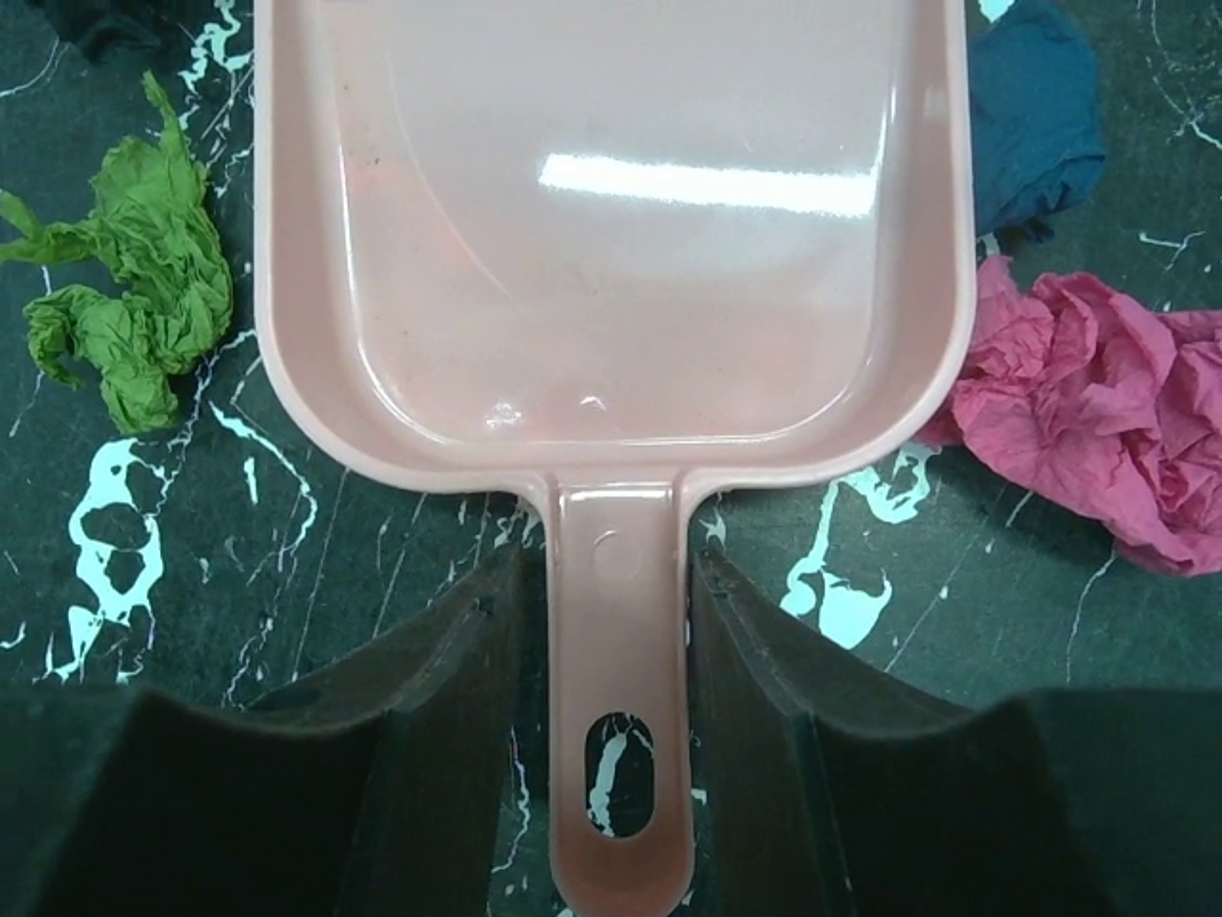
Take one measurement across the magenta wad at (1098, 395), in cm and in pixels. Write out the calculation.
Physical span ~ 4.1 cm
Opposite edges: (1067, 509), (1127, 294)
Apparent span = sqrt((1127 - 1067)**2 + (509 - 294)**2) = 223 px
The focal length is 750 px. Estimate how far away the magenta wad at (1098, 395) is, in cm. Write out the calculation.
Depth = focal length * physical span / apparent span = 750 * 4.1 / 223 = 13.8 cm
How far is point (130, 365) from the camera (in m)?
0.162
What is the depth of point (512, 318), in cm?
16.5
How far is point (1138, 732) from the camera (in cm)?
3.3
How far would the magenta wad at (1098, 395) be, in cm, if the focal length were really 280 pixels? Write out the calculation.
Depth = focal length * physical span / apparent span = 280 * 4.1 / 223 = 5.1 cm
